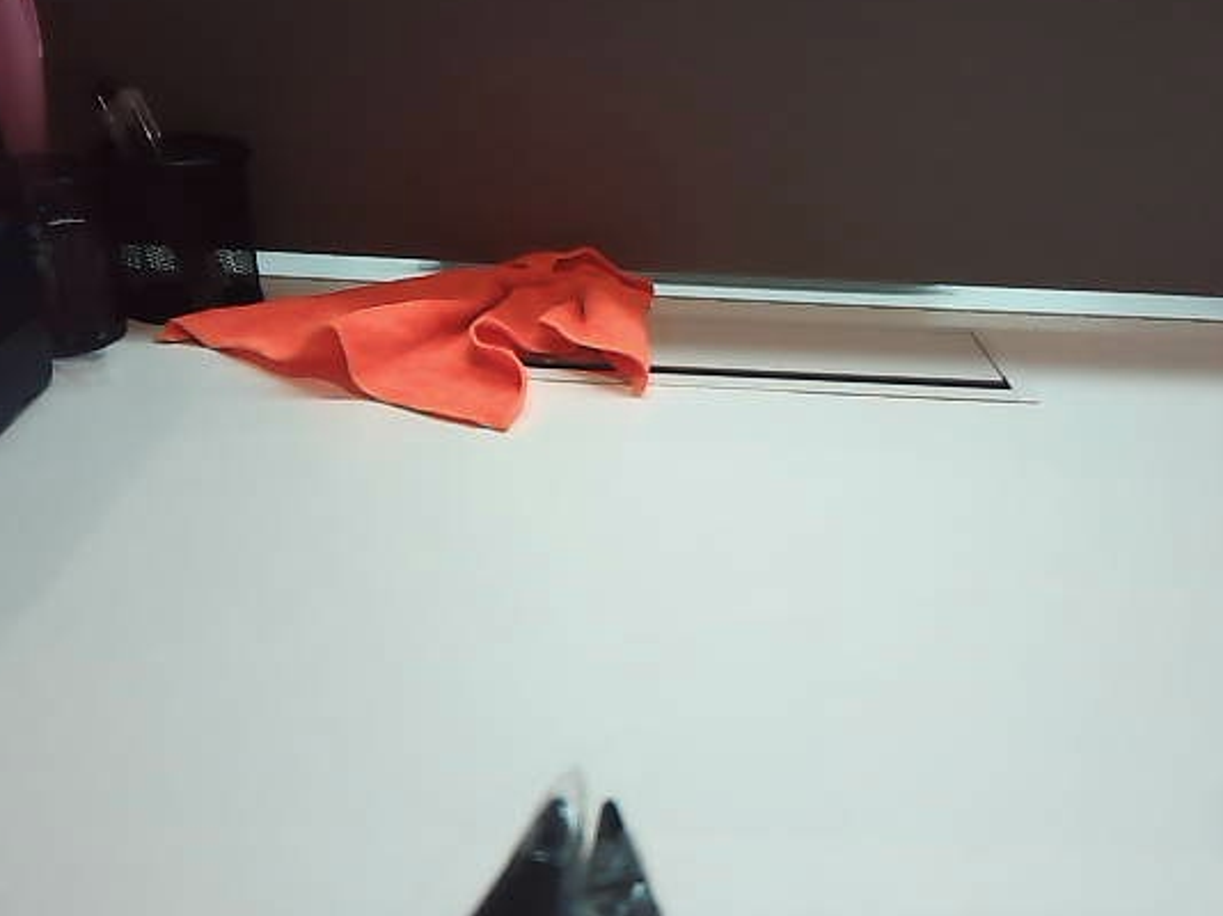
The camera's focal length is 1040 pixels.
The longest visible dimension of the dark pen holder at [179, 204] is 11cm.
